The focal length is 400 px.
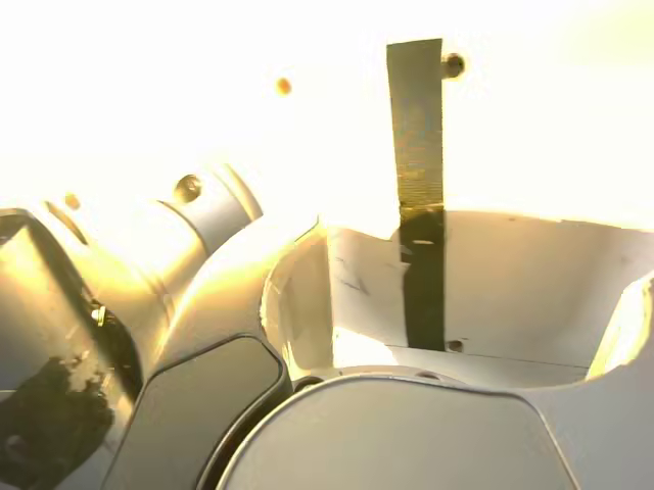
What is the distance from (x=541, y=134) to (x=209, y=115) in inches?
5.22

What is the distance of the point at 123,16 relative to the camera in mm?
161

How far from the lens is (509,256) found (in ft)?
0.559

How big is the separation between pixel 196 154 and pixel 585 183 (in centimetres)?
16.3

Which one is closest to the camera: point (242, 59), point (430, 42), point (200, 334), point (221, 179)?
point (200, 334)

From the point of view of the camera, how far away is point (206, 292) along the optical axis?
85mm

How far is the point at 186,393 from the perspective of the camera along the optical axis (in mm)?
65

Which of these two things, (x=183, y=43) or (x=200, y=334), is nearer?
(x=200, y=334)

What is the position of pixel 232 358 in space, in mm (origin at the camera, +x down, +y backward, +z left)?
(20, -69, 16)

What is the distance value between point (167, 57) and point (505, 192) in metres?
0.148

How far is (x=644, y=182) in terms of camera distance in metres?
0.139

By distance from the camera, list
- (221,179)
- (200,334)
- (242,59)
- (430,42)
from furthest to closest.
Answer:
(221,179) → (242,59) → (430,42) → (200,334)

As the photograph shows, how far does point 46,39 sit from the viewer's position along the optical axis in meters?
0.177

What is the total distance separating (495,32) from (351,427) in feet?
0.427

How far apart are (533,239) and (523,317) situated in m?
0.044

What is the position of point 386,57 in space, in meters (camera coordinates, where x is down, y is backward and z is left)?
(-0.067, -0.141, -0.022)

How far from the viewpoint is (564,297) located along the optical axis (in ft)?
0.569

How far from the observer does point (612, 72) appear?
125mm

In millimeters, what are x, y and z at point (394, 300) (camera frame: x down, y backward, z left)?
(28, -202, -36)

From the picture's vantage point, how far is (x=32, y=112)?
202 mm

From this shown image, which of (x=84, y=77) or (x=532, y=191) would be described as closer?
(x=532, y=191)
